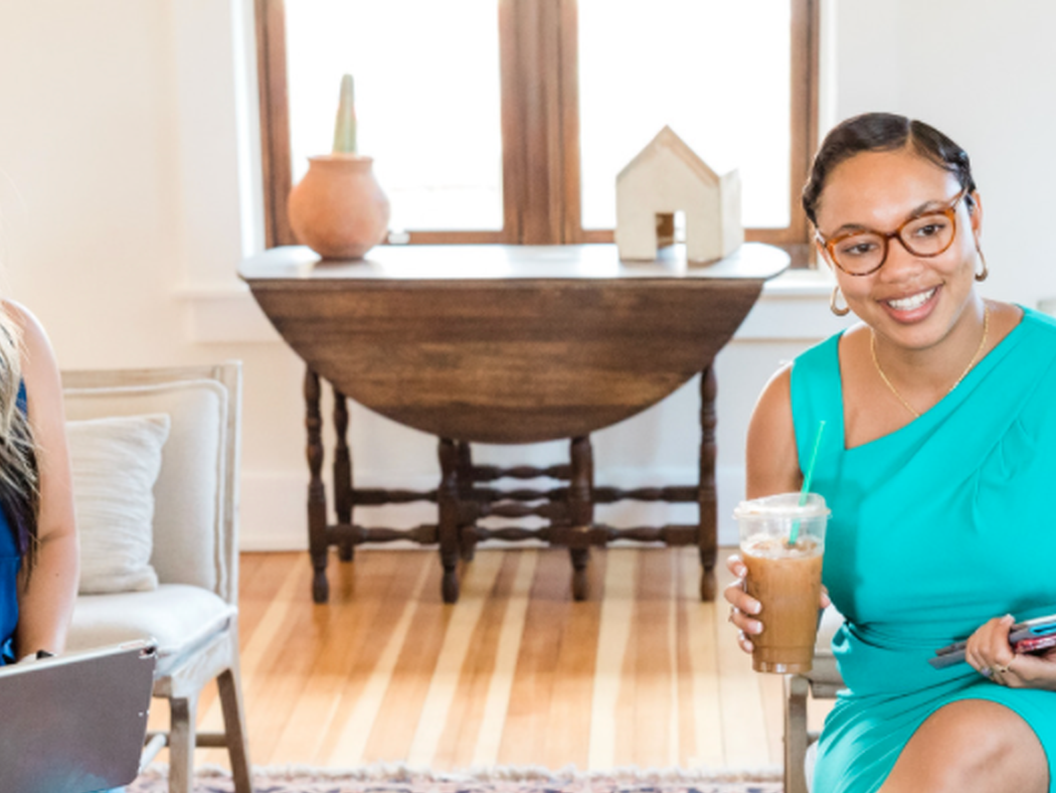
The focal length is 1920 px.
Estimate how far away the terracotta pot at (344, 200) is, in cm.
414.1
